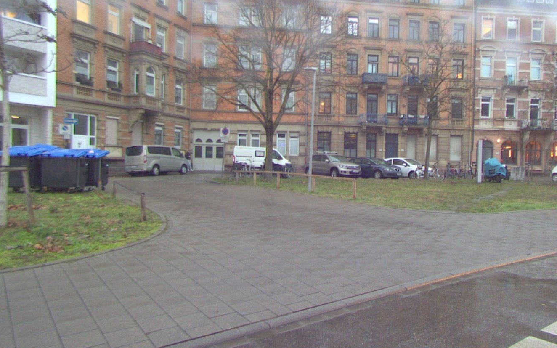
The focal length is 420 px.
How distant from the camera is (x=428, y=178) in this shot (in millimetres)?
23153

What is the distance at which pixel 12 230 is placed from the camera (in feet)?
23.6

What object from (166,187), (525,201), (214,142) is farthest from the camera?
(214,142)

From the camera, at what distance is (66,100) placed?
86.4 ft

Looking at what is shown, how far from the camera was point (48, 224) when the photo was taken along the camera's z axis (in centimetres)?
773

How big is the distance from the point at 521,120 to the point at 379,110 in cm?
1416

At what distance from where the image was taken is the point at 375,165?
25510 mm

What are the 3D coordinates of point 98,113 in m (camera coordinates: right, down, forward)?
(-11.88, -3.90, 28.60)

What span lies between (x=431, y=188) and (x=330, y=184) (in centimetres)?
463

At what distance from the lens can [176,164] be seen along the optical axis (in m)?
29.7

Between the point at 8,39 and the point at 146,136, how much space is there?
25.9 m

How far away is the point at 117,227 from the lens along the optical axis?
8.23m

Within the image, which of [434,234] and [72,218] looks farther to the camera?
[72,218]

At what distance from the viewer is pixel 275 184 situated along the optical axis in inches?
746

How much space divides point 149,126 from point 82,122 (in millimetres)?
5561

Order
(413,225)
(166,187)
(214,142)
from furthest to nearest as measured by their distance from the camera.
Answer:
(214,142), (166,187), (413,225)

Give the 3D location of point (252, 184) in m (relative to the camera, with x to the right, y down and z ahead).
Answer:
(-1.19, 0.45, 19.70)

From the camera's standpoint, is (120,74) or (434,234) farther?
(120,74)

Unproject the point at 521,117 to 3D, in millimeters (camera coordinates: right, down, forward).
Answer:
(23380, -5228, 38433)

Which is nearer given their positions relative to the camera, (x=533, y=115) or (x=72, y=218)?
(x=72, y=218)

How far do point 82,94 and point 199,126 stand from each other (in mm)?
11501

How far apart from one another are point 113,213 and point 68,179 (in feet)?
18.9

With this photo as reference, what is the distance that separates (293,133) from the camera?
125 feet
